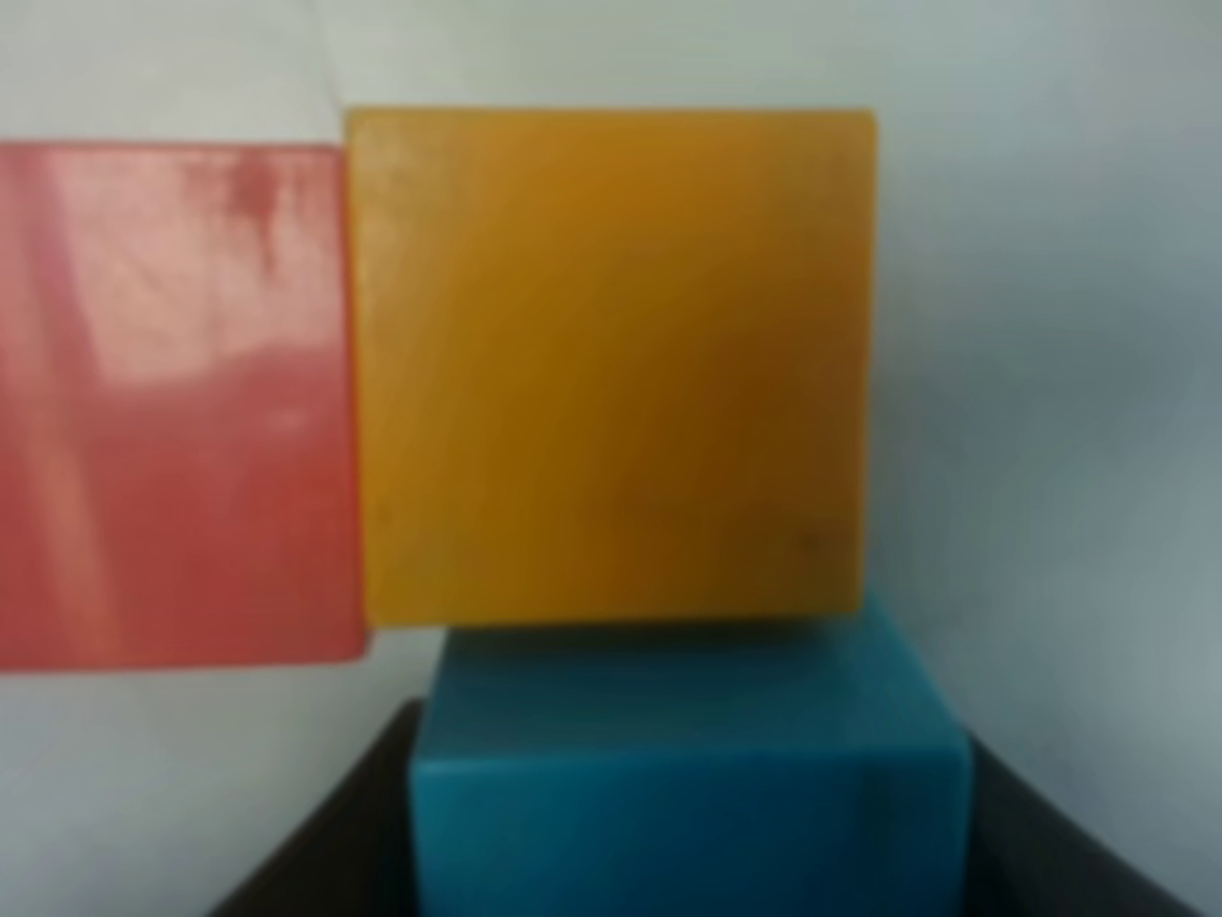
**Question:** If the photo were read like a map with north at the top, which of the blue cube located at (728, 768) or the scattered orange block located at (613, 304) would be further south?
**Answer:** the blue cube

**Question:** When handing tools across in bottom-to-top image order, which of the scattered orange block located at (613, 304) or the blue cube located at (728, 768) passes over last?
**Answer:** the scattered orange block

